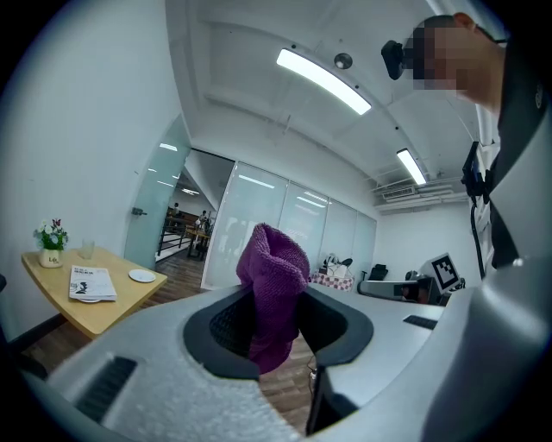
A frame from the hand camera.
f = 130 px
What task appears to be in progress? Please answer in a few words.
Holding a purple cloth with a gripper
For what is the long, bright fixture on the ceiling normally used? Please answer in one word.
Lighting
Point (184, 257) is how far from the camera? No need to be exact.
3.1m.
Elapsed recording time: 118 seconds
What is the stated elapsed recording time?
The stated elapsed recording time is 118 seconds.
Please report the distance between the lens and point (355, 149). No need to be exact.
2.6m.
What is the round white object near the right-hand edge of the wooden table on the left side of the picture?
A white plate
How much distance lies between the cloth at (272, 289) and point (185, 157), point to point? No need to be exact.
2.7m.
